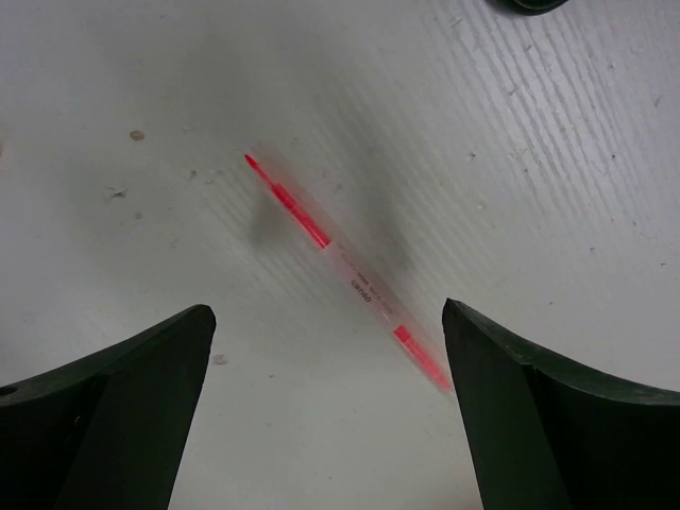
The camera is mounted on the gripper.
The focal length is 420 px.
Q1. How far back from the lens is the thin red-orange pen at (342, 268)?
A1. 17.7 cm

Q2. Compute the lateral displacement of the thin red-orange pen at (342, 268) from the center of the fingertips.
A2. 0.6 cm to the right

